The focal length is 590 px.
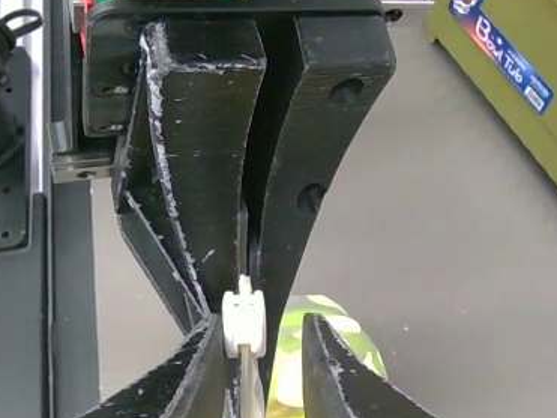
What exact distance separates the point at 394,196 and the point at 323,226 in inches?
2.51

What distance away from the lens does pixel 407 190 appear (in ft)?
1.577

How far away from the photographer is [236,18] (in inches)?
4.46

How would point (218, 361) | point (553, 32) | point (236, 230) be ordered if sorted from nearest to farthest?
point (218, 361), point (236, 230), point (553, 32)

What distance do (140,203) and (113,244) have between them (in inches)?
11.90

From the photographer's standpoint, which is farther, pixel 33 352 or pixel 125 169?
pixel 33 352

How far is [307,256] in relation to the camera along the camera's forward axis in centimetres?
45.5

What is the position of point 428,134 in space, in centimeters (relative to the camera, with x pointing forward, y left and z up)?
(50.5, -12.7, 6.3)

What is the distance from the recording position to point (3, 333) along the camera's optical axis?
0.424m

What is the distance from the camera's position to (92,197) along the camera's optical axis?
0.481 metres

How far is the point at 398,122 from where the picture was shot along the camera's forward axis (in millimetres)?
511

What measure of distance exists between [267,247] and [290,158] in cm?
2.6

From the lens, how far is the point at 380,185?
1.584ft

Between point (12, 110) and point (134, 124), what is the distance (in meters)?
0.415

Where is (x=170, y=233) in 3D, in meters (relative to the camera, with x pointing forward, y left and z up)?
(0.171, 0.031, -0.007)

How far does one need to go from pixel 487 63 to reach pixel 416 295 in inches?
7.48

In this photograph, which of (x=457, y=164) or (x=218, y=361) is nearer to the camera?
(x=218, y=361)

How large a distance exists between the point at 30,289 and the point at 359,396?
40.3 cm

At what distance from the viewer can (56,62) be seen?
1.800 ft

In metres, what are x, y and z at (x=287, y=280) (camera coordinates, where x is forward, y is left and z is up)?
(0.159, -0.002, -0.019)

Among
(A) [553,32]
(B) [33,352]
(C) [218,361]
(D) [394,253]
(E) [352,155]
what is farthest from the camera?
(E) [352,155]

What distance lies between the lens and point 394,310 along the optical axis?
17.11 inches
